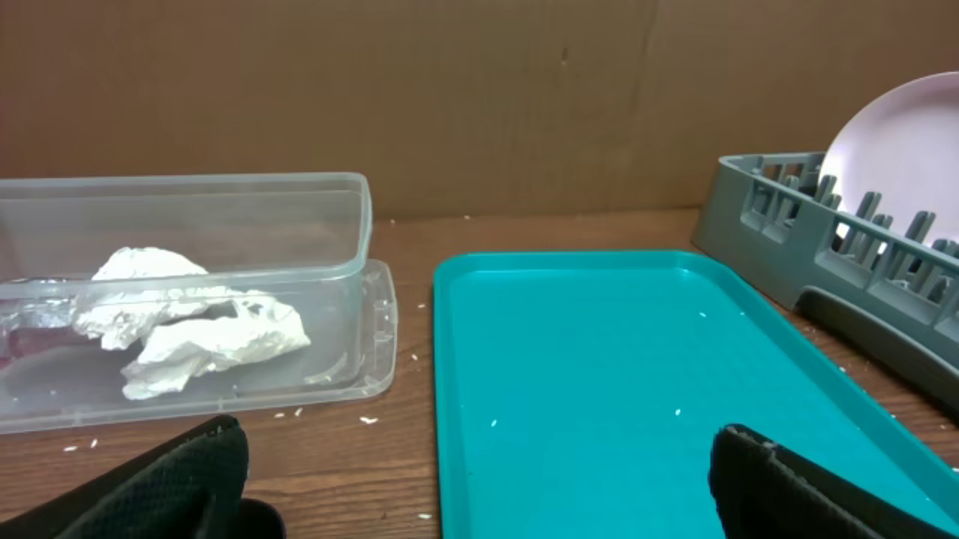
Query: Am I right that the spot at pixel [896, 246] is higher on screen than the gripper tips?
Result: Yes.
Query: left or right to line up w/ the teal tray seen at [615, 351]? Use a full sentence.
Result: Relative to my fingers, the teal tray seen at [615, 351] is on my right.
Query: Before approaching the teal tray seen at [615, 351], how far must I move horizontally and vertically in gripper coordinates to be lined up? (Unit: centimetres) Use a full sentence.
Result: In the end effector's frame, pointing the fingers straight at the teal tray seen at [615, 351] calls for a shift of 10.9cm to the right and 16.0cm down.
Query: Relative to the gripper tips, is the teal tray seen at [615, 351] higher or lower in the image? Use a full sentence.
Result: The teal tray seen at [615, 351] is higher in the image.
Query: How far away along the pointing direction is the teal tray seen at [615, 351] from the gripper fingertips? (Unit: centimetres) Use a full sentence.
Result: The remaining forward travel before the fingers are even with the teal tray seen at [615, 351] is 25.6cm.
